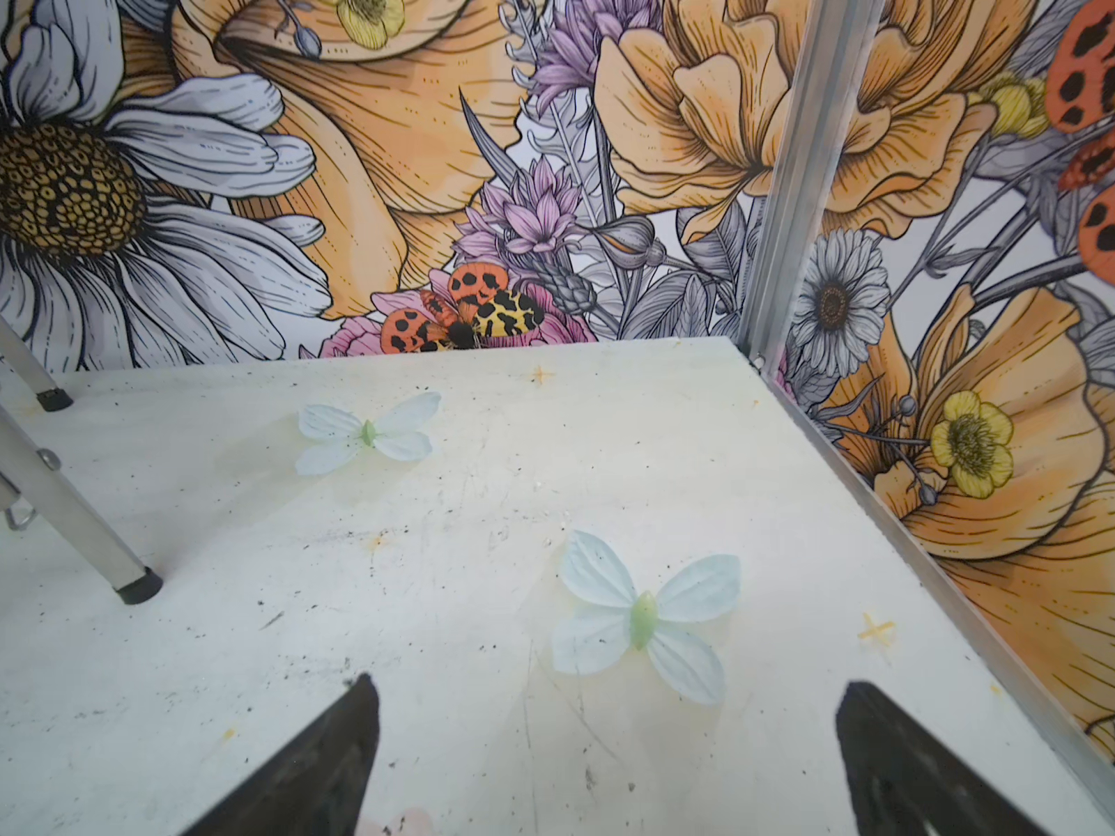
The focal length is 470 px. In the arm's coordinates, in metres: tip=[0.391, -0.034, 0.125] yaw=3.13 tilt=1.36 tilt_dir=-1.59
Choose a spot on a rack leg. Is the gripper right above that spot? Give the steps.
Rack leg: at (63, 499)
Going straight down, the gripper lands: below the image
Offset right in the image ≈ -0.233 m
Offset up in the image ≈ 0.103 m
Image right, in the arm's axes = (cos(yaw), sin(yaw)) = (cos(3.13), sin(3.13)) = (-1.000, 0.012)
Image up, in the arm's axes = (-sin(yaw), cos(yaw)) = (-0.012, -1.000)
Move = offset right * image right + offset up * image up = -0.233 * (-1.000, 0.012) + 0.103 * (-0.012, -1.000) = (0.232, -0.106) m
Goal = tip + move = (0.391, -0.034) + (0.232, -0.106) = (0.623, -0.140) m
Length of the move = sqrt(0.232^2 + (-0.106)^2) = 0.255 m
Lined up (within 0.02 m)? 0.255 >= 0.02, so no
